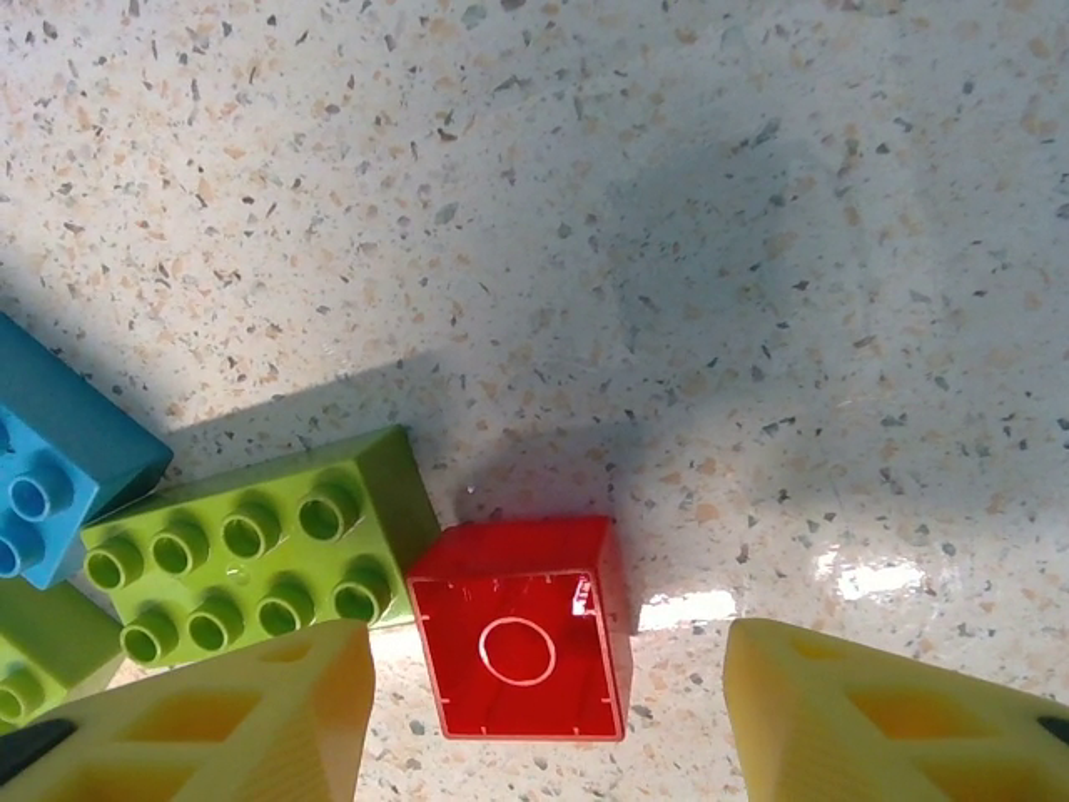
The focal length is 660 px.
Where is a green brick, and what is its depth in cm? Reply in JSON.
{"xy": [221, 563], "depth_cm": 11.9}
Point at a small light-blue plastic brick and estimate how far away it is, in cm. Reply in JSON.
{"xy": [79, 458], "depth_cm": 12.3}
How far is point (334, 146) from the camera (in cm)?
11.4
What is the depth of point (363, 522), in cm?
11.0
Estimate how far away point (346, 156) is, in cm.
11.4
